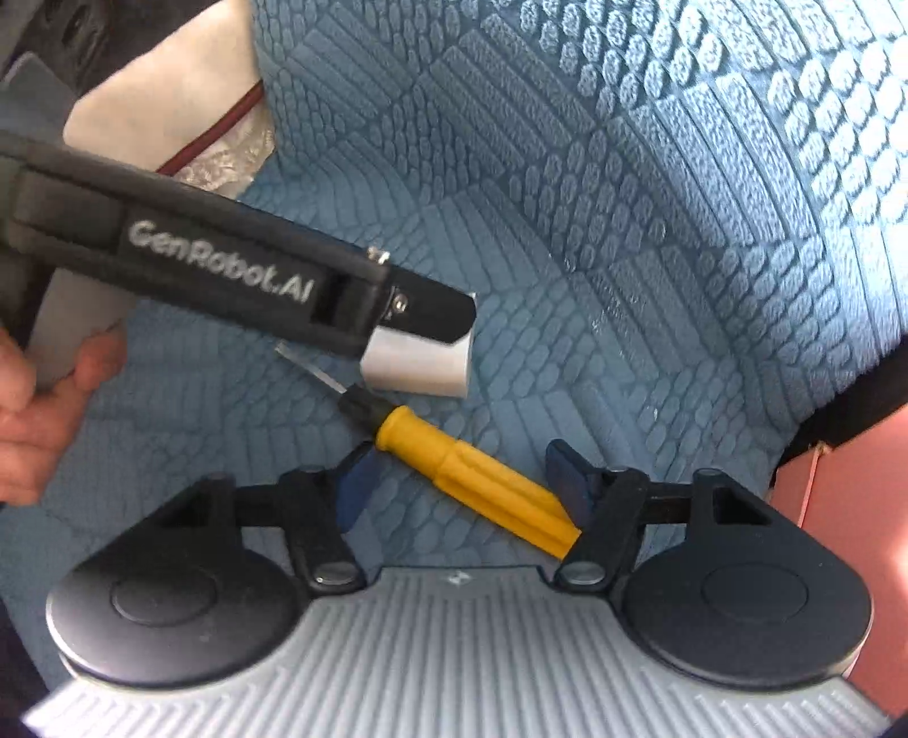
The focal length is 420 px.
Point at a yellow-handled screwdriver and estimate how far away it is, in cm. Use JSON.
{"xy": [503, 495], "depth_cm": 13.7}
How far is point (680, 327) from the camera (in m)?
0.169
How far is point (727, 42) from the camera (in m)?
0.080
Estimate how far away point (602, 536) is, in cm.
6.5
